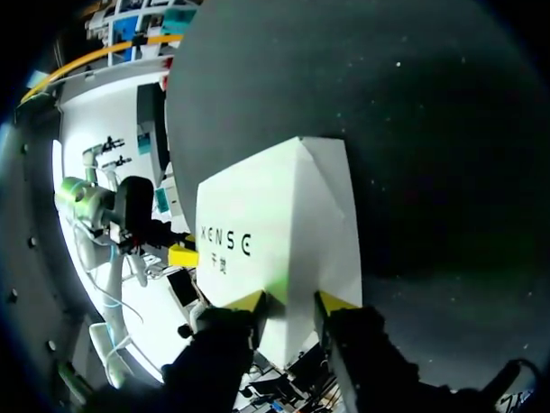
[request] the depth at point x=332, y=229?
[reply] approx. 104 millimetres
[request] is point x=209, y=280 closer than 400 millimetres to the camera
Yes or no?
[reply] yes
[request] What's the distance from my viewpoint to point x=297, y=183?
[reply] approx. 94 millimetres
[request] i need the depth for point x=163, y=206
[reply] approx. 2396 millimetres
